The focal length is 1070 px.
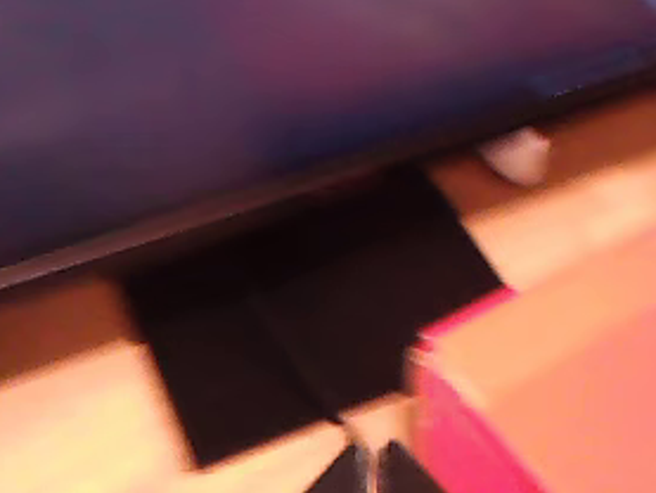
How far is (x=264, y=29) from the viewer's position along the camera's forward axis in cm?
38.7

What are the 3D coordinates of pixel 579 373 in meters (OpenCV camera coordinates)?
(0.091, 0.046, 0.385)

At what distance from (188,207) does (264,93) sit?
5.6 cm

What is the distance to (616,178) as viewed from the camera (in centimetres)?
61.4

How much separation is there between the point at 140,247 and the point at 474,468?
0.513 ft

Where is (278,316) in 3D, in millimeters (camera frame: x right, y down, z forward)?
(-25, 36, 545)

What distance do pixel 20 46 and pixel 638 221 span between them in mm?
363

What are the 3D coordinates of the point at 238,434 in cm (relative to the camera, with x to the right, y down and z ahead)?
(-4.2, 8.8, 50.1)

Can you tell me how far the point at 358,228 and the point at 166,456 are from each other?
0.17 metres

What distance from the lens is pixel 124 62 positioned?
0.37 meters

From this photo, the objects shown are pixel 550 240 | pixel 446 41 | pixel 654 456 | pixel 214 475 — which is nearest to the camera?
pixel 654 456

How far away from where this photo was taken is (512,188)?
0.61 m

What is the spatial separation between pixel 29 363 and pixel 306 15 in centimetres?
25.0

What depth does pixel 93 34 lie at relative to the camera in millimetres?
364

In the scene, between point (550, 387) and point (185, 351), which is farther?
point (185, 351)

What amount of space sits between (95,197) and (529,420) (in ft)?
0.59

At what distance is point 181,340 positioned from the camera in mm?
538

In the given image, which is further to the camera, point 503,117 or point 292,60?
point 503,117

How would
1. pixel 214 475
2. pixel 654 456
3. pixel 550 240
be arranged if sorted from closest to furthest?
1. pixel 654 456
2. pixel 214 475
3. pixel 550 240

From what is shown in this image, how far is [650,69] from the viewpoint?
0.47 metres

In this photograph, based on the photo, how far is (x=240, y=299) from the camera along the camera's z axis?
21.78 inches

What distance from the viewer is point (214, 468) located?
493mm

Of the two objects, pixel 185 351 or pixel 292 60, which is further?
pixel 185 351
